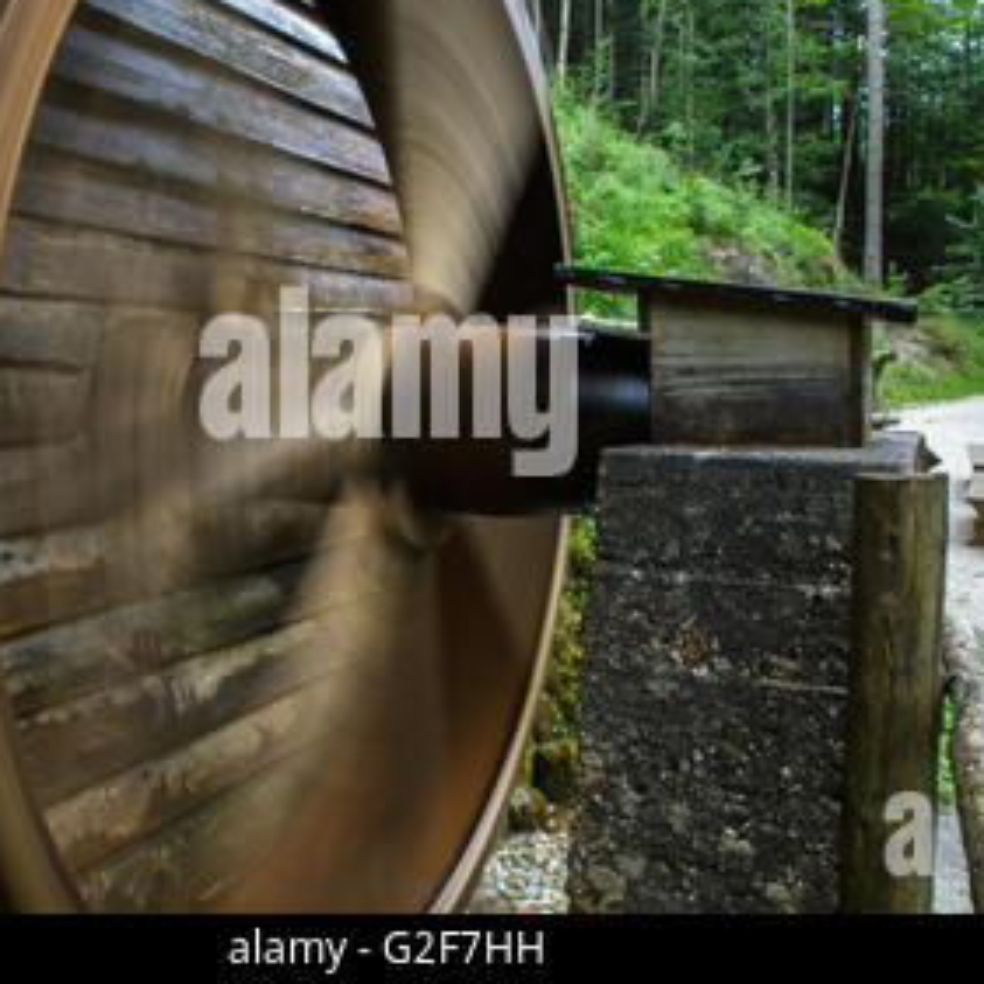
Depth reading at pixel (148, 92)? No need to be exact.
Roughly 2.9 meters from the viewpoint.

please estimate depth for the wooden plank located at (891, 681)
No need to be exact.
2.3 meters.

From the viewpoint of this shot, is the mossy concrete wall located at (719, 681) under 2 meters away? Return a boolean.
false

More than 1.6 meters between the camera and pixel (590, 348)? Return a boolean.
true

